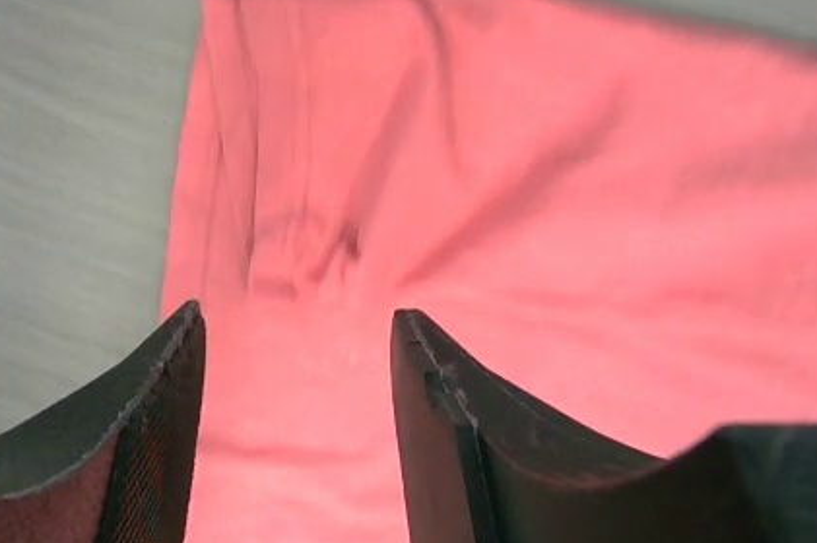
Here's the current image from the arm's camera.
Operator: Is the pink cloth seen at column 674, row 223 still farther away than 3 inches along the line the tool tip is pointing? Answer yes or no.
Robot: yes
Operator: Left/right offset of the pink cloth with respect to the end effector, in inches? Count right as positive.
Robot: 5.5
